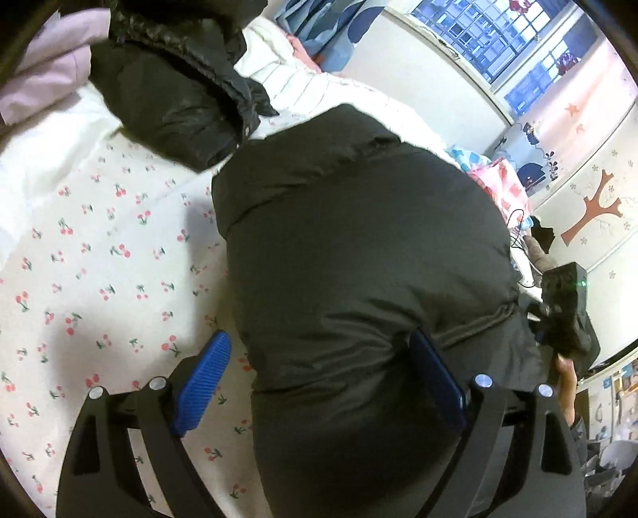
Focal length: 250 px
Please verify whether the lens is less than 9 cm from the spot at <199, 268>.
nope
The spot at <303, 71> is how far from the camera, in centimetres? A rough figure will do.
Depth: 60 cm.
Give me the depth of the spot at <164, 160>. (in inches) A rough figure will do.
Depth: 9 in.
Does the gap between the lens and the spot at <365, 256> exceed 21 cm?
nope
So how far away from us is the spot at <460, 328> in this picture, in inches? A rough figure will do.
5 in from the camera.
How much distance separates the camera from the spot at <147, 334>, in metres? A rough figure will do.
That's 0.15 m.
